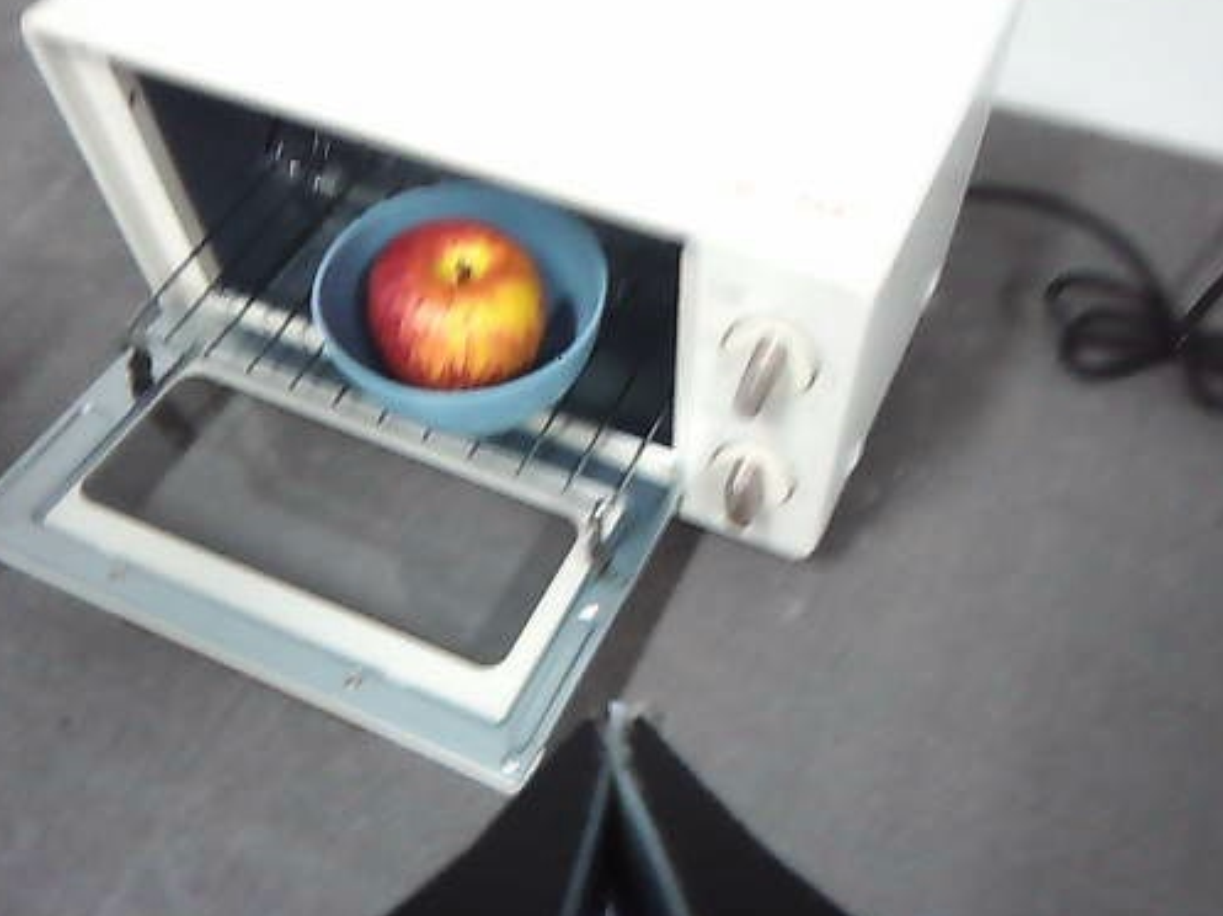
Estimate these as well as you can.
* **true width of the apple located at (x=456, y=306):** 73 millimeters
